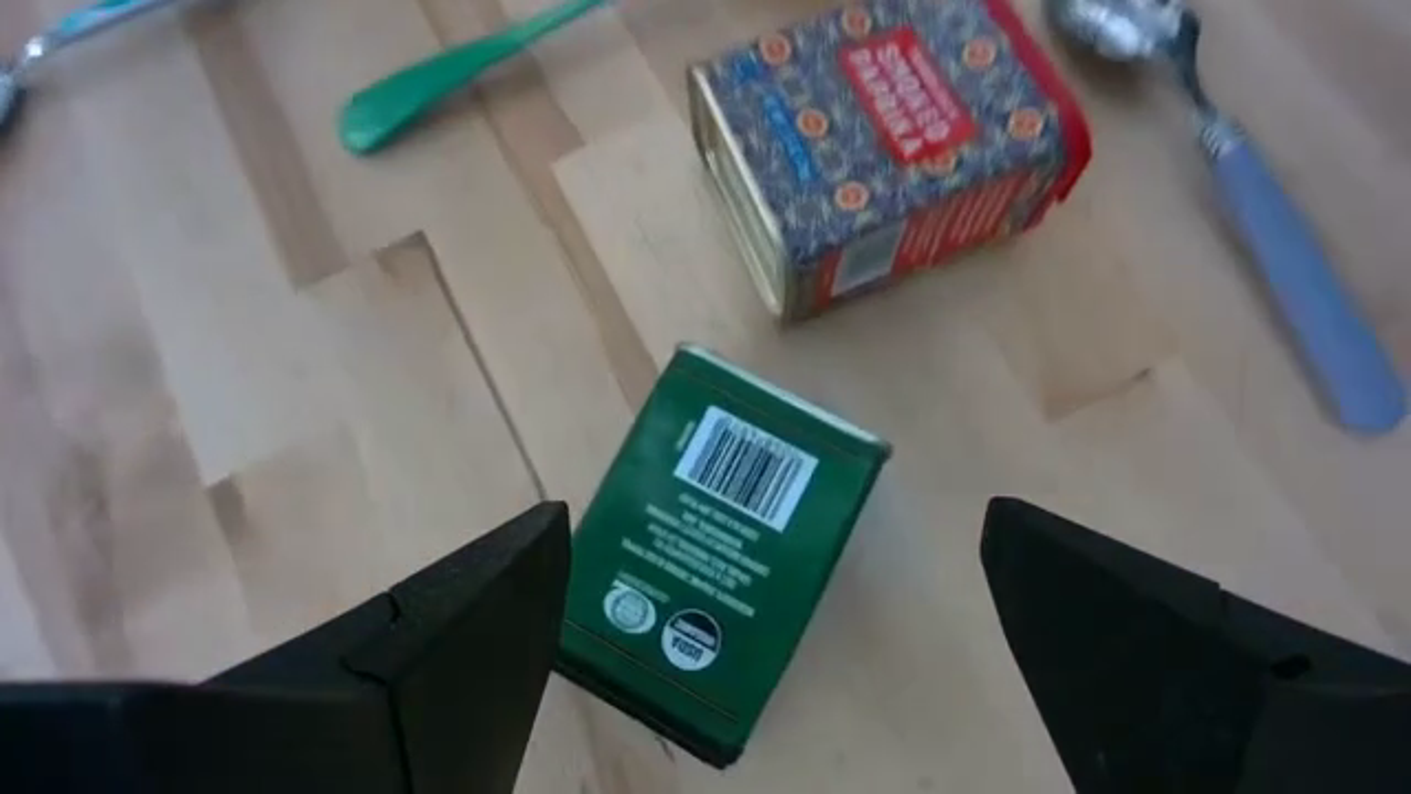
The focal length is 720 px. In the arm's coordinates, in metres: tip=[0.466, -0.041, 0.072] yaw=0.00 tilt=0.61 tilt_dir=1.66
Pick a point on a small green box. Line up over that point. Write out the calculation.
Small green box: at (717, 554)
Spot straight below the gripper: (771, 549)
Offset right in the picture ≈ -0.013 m
Offset up in the picture ≈ -0.001 m
Picture right, in the arm's axes = (cos(yaw), sin(yaw)) = (cos(0.00), sin(0.00)) = (1.000, 0.000)
Picture up, in the arm's axes = (-sin(yaw), cos(yaw)) = (0.000, 1.000)
Move = offset right * picture right + offset up * picture up = -0.013 * (1.000, 0.000) + (-0.001) * (0.000, 1.000) = (-0.013, -0.001) m
Goal = tip + move = (0.466, -0.041) + (-0.013, -0.001) = (0.453, -0.042) m
Distance to move = sqrt((-0.013)^2 + (-0.001)^2) = 0.013 m
Already lined up (within 0.02 m)? 0.013 < 0.02, so yes
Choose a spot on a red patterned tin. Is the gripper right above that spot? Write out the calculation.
Red patterned tin: at (882, 142)
Spot straight below the gripper: (771, 549)
Offset right in the picture ≈ 0.029 m
Offset up in the picture ≈ 0.096 m
Picture right, in the arm's axes = (cos(yaw), sin(yaw)) = (cos(0.00), sin(0.00)) = (1.000, 0.000)
Picture up, in the arm's axes = (-sin(yaw), cos(yaw)) = (0.000, 1.000)
Move = offset right * picture right + offset up * picture up = 0.029 * (1.000, 0.000) + 0.096 * (0.000, 1.000) = (0.029, 0.096) m
Goal = tip + move = (0.466, -0.041) + (0.029, 0.096) = (0.495, 0.055) m
Distance to move = sqrt(0.029^2 + 0.096^2) = 0.100 m
Lined up (within 0.02 m)? 0.100 >= 0.02, so no
